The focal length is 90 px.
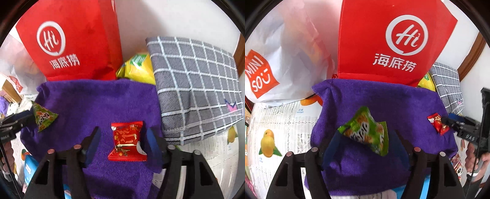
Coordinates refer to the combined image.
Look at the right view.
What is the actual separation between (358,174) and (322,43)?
24.8 centimetres

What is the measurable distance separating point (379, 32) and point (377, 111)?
0.504ft

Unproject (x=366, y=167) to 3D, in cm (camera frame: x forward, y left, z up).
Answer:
(13.6, -0.3, -10.4)

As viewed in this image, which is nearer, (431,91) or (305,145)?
(305,145)

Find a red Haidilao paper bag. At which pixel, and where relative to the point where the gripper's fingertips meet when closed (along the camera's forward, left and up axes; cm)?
(382, 38), offset (-1.0, -2.8, 14.4)

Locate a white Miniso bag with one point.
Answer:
(283, 53)

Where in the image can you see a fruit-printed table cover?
[275, 122]

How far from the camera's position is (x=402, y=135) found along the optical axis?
0.18 meters

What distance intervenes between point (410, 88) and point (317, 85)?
0.714ft

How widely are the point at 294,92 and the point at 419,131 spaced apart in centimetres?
28.3

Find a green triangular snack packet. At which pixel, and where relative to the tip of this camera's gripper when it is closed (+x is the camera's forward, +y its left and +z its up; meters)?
(367, 130), offset (-0.001, -0.003, 0.002)

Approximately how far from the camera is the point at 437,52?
14.0cm

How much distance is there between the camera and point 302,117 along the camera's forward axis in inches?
6.26

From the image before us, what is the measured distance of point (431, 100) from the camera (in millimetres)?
244

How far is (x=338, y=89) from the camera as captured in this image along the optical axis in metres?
0.18

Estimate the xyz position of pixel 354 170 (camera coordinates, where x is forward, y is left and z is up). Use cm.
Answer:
(13.0, 1.8, -10.7)

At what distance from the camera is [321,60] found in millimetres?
150

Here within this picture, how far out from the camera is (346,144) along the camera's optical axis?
0.15 meters

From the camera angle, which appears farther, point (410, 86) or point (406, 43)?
point (410, 86)

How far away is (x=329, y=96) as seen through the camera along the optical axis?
163 millimetres

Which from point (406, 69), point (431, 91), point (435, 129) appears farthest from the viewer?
point (431, 91)
